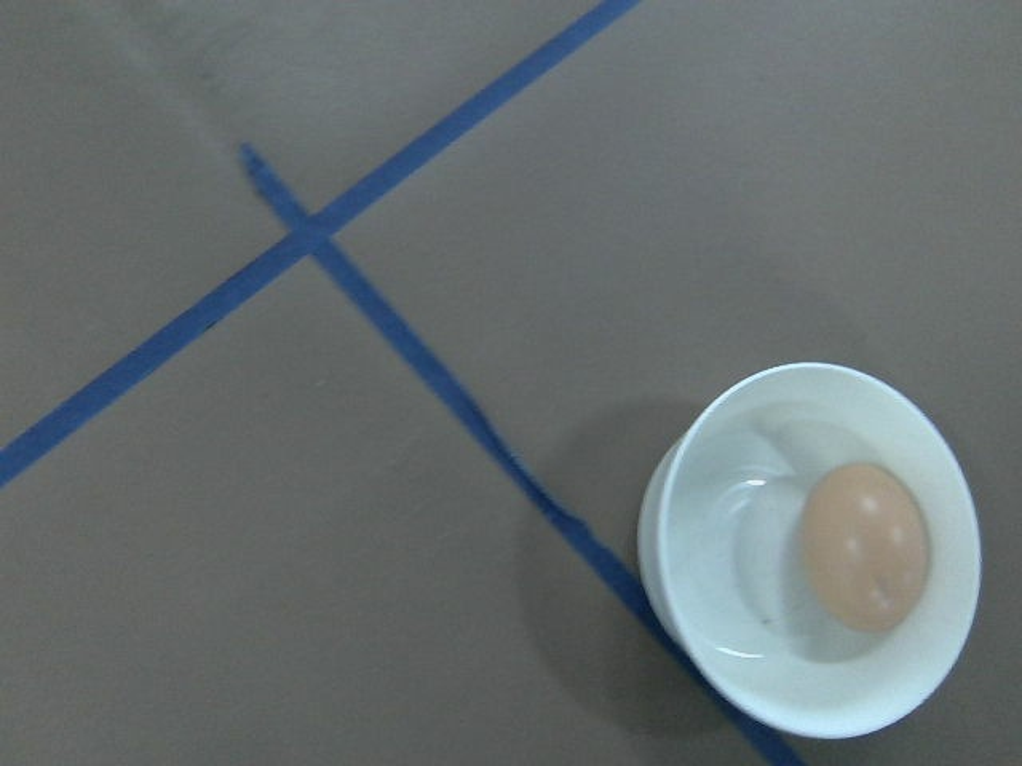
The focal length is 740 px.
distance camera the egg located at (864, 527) Roughly 267mm.
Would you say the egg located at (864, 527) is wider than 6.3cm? no
